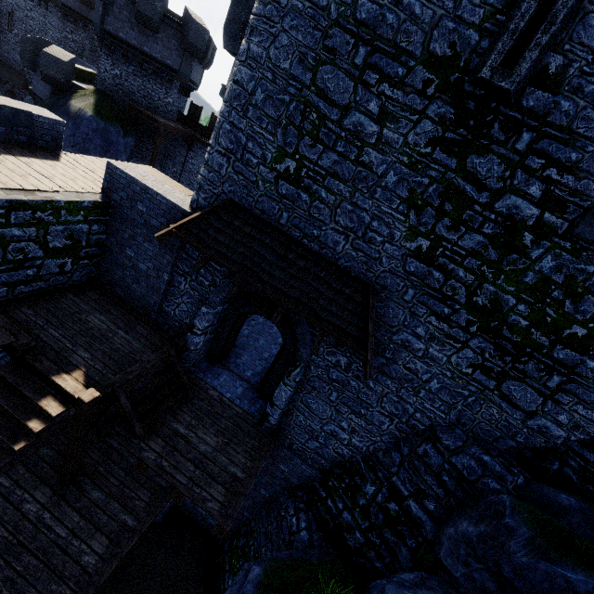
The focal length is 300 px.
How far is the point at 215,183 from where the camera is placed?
7.70 metres

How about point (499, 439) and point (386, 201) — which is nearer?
point (386, 201)

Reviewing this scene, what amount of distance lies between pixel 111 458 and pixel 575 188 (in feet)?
42.3

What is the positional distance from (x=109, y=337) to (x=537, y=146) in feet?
35.3

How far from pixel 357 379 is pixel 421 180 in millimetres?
5017

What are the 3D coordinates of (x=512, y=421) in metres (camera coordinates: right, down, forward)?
(5.01, 2.90, 6.90)

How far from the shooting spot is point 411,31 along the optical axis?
557 cm

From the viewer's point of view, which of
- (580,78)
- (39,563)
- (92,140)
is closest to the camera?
(580,78)

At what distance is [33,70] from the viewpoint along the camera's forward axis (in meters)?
21.1

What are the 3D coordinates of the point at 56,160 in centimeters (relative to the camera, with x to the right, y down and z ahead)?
(-757, -430, 934)

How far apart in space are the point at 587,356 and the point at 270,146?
817cm

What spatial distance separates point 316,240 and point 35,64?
91.2 feet

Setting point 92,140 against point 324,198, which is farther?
point 92,140

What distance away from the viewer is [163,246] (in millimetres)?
8648

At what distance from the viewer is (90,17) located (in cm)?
3111

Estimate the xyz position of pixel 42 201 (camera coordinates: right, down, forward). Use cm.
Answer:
(-610, -228, 711)

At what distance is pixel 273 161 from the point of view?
707 cm

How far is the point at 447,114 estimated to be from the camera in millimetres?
5738

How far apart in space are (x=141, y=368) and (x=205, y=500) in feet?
11.8

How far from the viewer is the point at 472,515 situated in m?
6.27

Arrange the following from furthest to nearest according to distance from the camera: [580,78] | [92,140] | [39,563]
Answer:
[92,140]
[39,563]
[580,78]

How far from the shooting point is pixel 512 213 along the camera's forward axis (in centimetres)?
582

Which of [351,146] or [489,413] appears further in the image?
[489,413]
